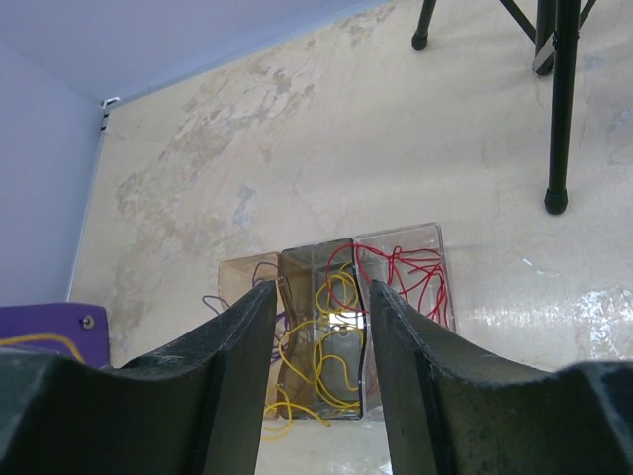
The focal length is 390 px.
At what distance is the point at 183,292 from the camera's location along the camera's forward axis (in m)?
0.535

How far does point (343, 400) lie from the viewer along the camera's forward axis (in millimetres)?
394

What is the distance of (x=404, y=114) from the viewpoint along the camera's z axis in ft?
1.510

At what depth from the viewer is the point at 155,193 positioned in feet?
2.036

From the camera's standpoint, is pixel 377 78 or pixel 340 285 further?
pixel 377 78

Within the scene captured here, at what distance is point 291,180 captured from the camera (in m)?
0.507

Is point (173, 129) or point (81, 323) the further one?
point (173, 129)

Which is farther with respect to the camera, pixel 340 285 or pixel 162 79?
pixel 162 79

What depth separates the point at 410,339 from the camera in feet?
0.285

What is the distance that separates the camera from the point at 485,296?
366mm

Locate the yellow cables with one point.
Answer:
(326, 356)

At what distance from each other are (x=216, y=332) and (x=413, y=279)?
32.7 centimetres

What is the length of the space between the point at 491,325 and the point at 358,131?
0.892 feet

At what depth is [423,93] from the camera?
0.456 metres

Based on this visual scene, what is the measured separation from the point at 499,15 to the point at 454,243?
0.906 ft

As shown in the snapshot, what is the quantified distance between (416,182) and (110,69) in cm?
62.0

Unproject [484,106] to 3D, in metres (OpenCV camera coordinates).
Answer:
(0.173, -0.149, 0.419)

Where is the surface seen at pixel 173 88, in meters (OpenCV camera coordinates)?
(-0.267, -0.274, 0.683)
